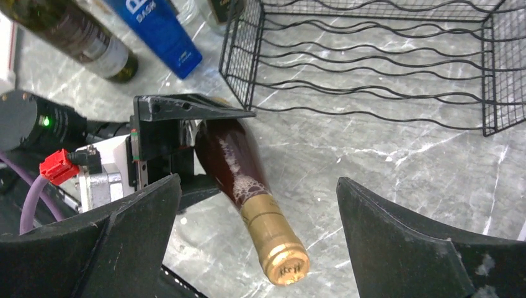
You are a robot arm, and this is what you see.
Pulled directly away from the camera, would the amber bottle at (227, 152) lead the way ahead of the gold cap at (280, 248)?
Yes

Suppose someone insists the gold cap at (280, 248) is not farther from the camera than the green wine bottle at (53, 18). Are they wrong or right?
Right

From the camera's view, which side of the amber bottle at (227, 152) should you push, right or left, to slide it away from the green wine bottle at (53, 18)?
Left

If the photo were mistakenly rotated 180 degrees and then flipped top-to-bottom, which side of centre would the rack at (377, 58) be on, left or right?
Left

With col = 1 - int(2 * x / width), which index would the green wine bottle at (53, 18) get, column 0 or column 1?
Column 1

